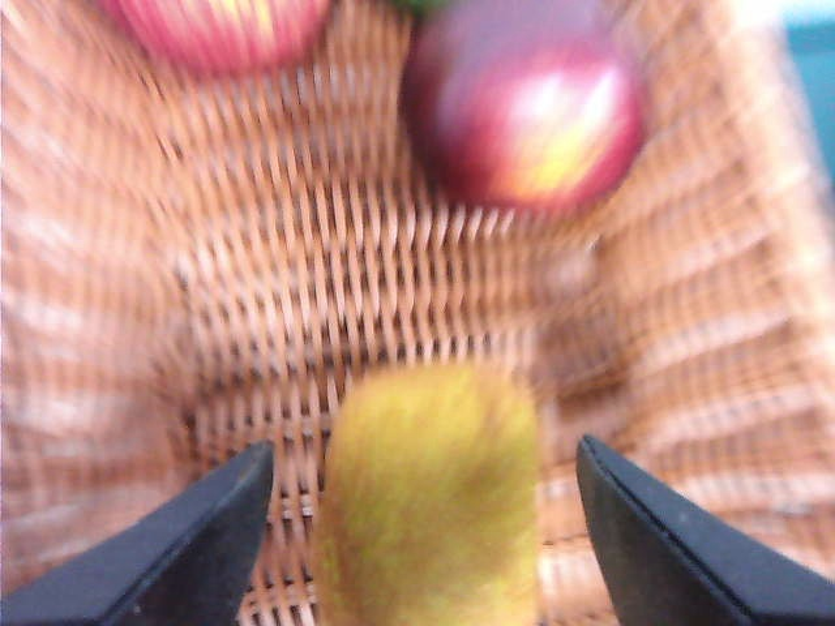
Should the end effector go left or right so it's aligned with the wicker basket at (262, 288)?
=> From what I can see, left.
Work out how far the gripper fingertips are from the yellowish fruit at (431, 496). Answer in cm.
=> About 0.9 centimetres straight-line.
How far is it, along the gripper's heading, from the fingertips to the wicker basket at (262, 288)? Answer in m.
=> 0.068 metres ahead.
